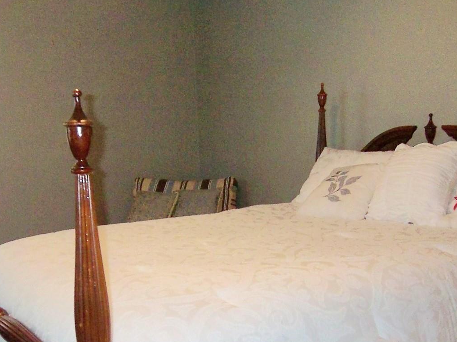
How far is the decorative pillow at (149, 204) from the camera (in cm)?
428.9
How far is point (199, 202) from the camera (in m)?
4.211
